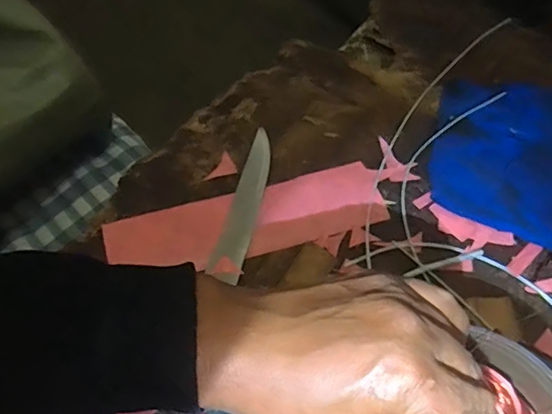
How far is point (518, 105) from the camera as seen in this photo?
1.968ft

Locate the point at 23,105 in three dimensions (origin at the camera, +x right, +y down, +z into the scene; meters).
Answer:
(-0.300, -0.120, 0.633)

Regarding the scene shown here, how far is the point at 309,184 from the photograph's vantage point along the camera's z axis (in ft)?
1.795

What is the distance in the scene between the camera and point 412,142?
578 mm

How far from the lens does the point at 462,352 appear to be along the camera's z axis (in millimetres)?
260

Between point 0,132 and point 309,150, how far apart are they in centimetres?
35.5

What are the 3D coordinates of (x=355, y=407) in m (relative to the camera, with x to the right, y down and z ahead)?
(0.033, 0.085, 0.226)

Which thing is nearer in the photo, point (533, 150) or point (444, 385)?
point (444, 385)

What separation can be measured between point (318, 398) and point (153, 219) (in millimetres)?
318

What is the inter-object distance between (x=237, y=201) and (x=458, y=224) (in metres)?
0.223

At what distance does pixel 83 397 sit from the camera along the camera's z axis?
0.961ft

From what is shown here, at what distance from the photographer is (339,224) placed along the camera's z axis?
20.60 inches

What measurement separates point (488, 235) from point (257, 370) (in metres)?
0.368

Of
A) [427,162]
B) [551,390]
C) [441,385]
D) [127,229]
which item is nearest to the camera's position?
[441,385]

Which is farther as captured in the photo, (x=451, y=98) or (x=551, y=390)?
(x=451, y=98)

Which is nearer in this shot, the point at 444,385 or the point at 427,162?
the point at 444,385

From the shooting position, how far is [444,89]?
62.6 centimetres

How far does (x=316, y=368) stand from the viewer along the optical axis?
0.232m

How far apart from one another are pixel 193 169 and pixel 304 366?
0.341 m

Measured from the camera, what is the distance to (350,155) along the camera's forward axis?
1.876ft

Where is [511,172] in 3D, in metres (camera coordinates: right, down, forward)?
(0.248, -0.037, 0.563)

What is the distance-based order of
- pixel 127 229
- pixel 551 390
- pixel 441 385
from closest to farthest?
1. pixel 441 385
2. pixel 551 390
3. pixel 127 229

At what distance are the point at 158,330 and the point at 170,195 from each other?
0.245m
